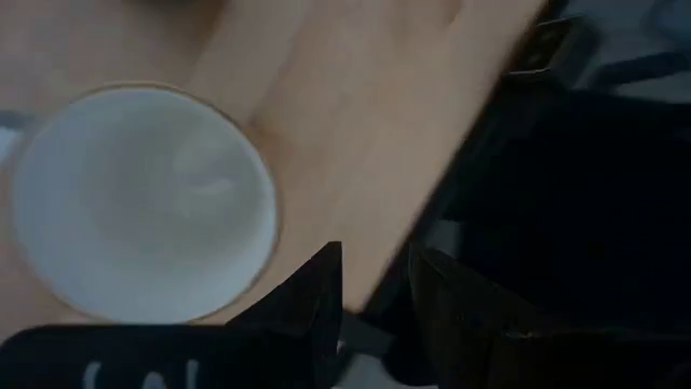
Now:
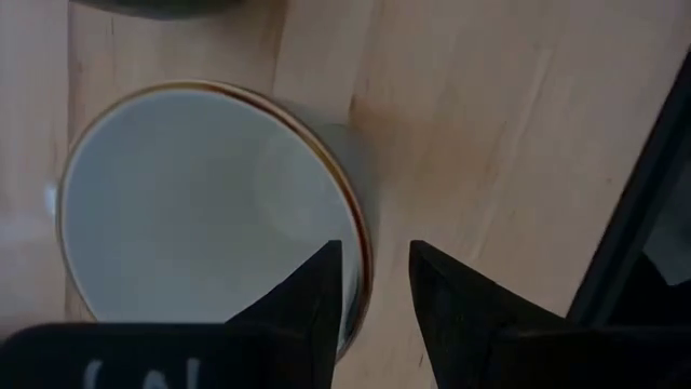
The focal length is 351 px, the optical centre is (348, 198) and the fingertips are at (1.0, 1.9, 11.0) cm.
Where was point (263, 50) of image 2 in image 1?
[193, 46]
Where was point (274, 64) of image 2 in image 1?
[196, 60]
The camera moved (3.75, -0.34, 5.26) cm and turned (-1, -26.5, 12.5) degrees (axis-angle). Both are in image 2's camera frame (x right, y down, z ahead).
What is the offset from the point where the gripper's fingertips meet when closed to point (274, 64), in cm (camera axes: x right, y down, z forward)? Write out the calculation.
Same point in image 1: (196, 60)
Lens distortion: small
Corrected for the turn = (196, 60) rotated by (1, 26.5, -12.5) degrees = (341, 83)
Parallax in x = 341 − 274 = 67 px
Pixels from centre = 341 − 348 = -7 px
Depth = (focal length × move right − pixels from centre × move ahead) / parallax = (351 × 3.75 − (-7) × 5.26) / 67 = (1316.25 − (-36.82)) / 67 = 1353.07 / 67 = 20.2 cm
Right of the camera = (x − centre x) × depth / focal length = (274 − 348) × 20.2 / 351 = -4.3 cm
Down from the camera = (y − centre y) × depth / focal length = (64 − 198) × 20.2 / 351 = -7.7 cm
Offset = (right, down, depth) − fingertips = (-4.3, -7.7, 20.2) − (1.0, 1.9, 11.0) = (-5.3, -9.6, 9.2) cm
Between the fingers? no
